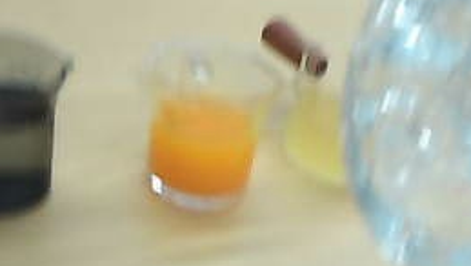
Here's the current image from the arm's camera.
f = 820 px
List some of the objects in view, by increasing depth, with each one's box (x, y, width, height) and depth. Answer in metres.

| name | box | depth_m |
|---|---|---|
| glass of orange juice | [147, 44, 135, 167] | 0.391 |
| glass with yellow liquid | [284, 77, 62, 109] | 0.430 |
| brown wooden handle | [262, 16, 67, 62] | 0.464 |

